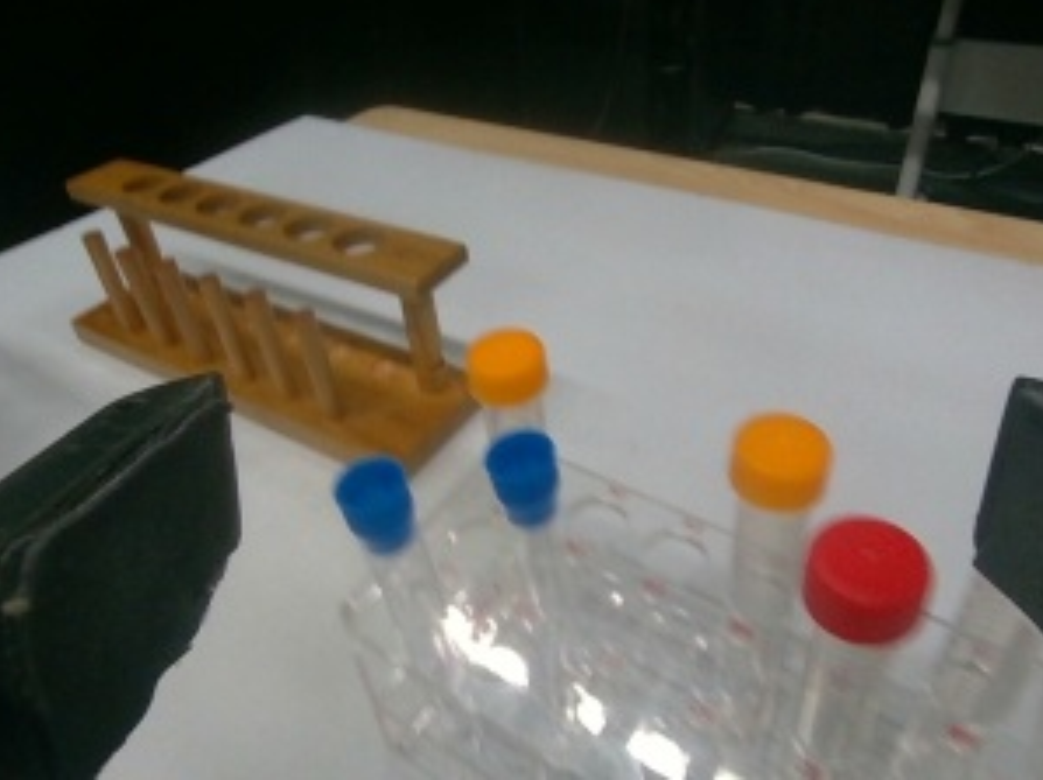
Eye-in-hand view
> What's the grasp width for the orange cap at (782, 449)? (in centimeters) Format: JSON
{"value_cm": 2.0}
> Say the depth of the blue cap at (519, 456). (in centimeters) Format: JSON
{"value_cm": 17.2}
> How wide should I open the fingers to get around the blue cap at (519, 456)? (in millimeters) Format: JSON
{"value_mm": 15}
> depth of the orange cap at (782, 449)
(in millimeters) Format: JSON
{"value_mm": 162}
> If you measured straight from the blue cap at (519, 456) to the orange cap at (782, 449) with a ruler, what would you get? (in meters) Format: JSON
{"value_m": 0.057}
